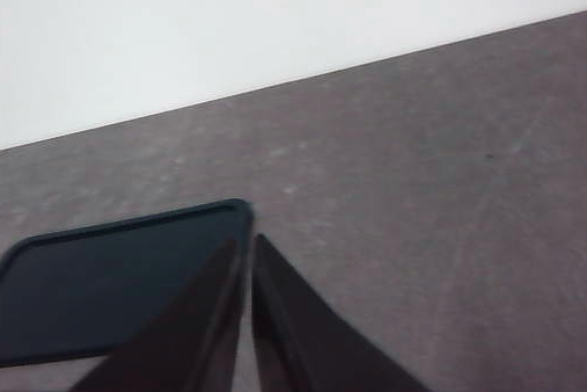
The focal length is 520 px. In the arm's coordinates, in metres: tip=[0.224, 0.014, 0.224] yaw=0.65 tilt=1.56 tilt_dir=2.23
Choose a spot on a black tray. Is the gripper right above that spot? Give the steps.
Black tray: pixel (96, 285)
Going straight down, the gripper lands: below the image
Offset right in the image ≈ -0.195 m
Offset up in the image ≈ 0.272 m
Image right, in the arm's axes = (cos(yaw), sin(yaw)) = (cos(0.65), sin(0.65)) = (0.796, 0.605)
Image up, in the arm's axes = (-sin(yaw), cos(yaw)) = (-0.605, 0.796)
Move = offset right × image right + offset up × image up = -0.195 × (0.796, 0.605) + 0.272 × (-0.605, 0.796) = (-0.320, 0.099) m
Goal = tip + move = (0.224, 0.014) + (-0.320, 0.099) = (-0.096, 0.113) m
Distance to move = √((-0.320)² + 0.099²) = 0.335 m
Lined up (within 0.02 m)? 0.335 ≥ 0.02, so no
